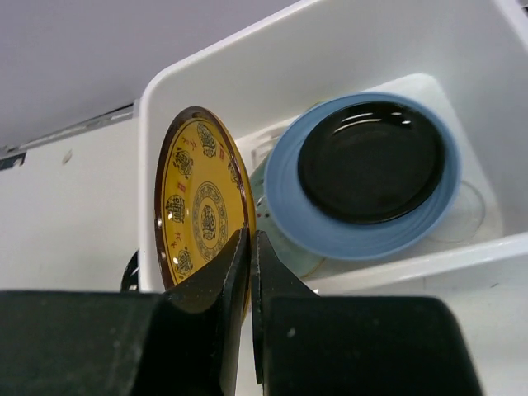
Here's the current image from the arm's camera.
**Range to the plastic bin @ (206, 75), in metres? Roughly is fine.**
0.37 metres

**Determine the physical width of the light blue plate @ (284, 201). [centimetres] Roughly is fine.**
20 centimetres

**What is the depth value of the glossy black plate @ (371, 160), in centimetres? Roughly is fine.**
33 centimetres

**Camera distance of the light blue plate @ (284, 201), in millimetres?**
358 millimetres

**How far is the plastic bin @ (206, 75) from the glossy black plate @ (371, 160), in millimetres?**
207 millimetres

